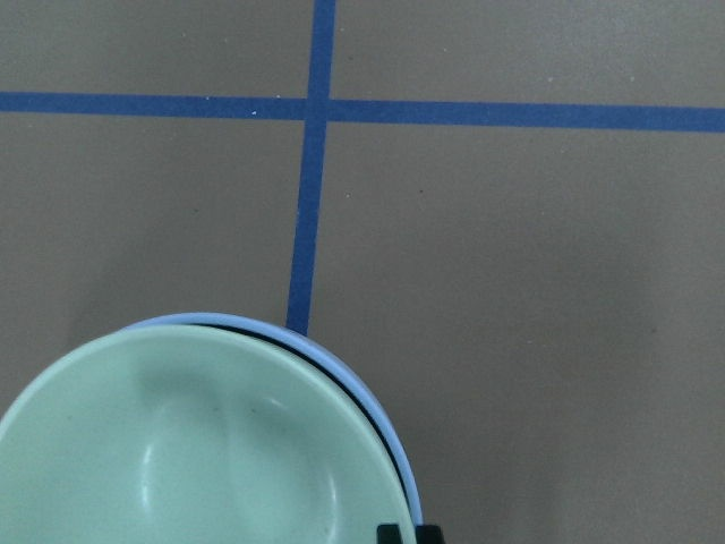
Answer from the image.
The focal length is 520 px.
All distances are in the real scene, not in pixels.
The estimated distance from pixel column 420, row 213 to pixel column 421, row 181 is 0.014 m.
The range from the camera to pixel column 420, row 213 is 0.221 m.
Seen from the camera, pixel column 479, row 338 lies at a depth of 0.215 m.
